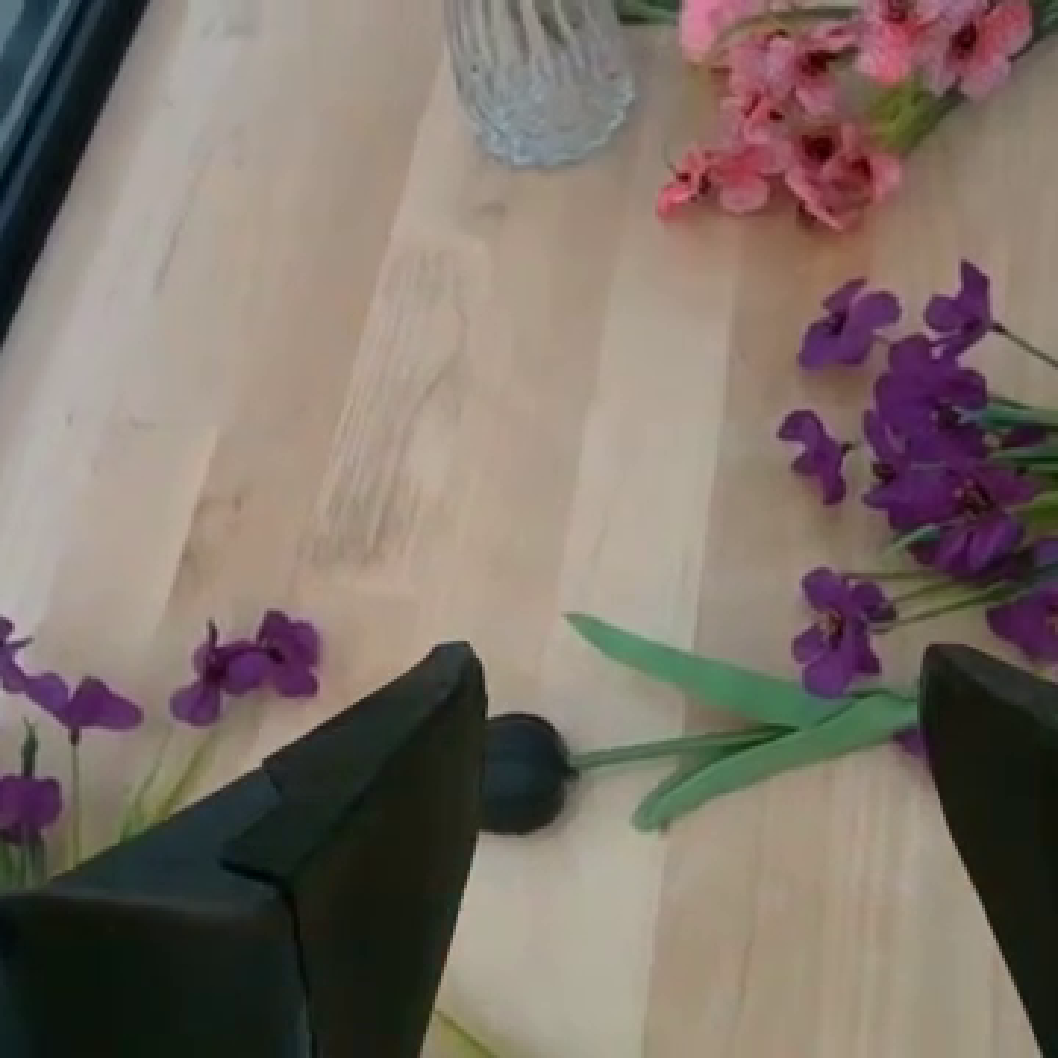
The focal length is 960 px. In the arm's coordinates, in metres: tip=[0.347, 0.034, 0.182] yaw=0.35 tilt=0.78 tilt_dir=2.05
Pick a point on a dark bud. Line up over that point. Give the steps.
Dark bud: at (530, 774)
Where the gripper would land: (738, 863)
Error right in the image ≈ -0.058 m
Error up in the image ≈ 0.023 m
Image right, in the arm's axes = (cos(yaw), sin(yaw)) = (cos(0.35), sin(0.35)) = (0.939, 0.343)
Image up, in the arm's axes = (-sin(yaw), cos(yaw)) = (-0.343, 0.939)
Move = error right · image right + error up · image up = -0.058 · (0.939, 0.343) + 0.023 · (-0.343, 0.939) = (-0.062, 0.002) m
New position = tip + move = (0.347, 0.034) + (-0.062, 0.002) = (0.285, 0.036) m
Distance to move = √((-0.062)² + 0.002²) = 0.062 m
Lined up already (within 0.02 m)? 0.062 ≥ 0.02, so no
